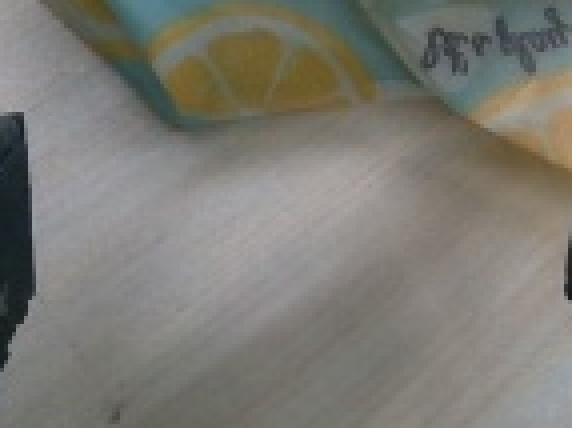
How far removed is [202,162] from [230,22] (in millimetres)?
22

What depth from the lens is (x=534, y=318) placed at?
13.4 cm

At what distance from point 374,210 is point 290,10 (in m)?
0.03

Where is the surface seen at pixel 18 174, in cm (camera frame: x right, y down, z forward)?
(-2.8, -0.4, 9.0)

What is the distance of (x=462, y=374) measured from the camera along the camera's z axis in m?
0.13

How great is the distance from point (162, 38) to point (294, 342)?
48mm

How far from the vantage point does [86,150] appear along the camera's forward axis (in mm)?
131

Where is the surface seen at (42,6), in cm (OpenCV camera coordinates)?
(-3.9, -3.3, 13.4)

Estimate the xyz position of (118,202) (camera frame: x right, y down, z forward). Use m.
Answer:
(-0.025, -0.002, 0.130)

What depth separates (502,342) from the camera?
0.434 feet

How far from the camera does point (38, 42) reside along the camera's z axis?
0.13 m

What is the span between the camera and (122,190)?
0.428ft

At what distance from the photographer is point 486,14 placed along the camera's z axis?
12.6cm

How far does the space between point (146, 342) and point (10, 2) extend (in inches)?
2.28

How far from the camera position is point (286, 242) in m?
0.13

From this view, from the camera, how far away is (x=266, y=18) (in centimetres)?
12.6

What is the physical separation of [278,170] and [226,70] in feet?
0.06

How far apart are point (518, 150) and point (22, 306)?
0.265 feet
